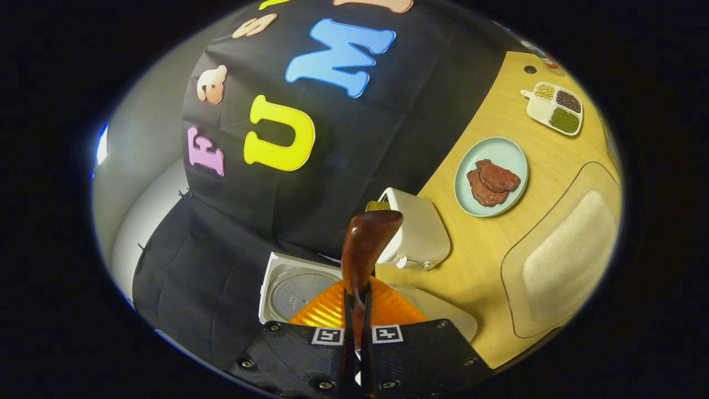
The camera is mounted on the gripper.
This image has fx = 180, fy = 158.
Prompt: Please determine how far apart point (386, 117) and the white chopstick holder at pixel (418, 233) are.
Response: Just about 385 mm.

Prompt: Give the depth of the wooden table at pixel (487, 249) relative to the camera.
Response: It's 276 mm away.

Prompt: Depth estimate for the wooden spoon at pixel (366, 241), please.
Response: It's roughly 89 mm from the lens.

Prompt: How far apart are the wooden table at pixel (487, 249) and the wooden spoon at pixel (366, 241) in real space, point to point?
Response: Estimated: 334 mm.

